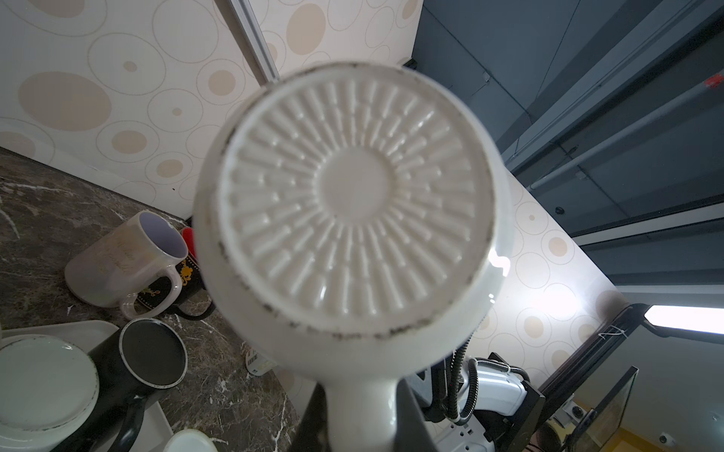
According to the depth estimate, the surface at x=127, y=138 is 51.7 centimetres from the camera.
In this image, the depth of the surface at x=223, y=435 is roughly 7.0 centimetres.
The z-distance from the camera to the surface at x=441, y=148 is 6.7 centimetres.
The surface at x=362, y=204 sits 6.7 centimetres from the camera.
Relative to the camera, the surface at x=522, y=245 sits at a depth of 79.6 centimetres.
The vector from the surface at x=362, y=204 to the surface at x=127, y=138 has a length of 67.5 centimetres.
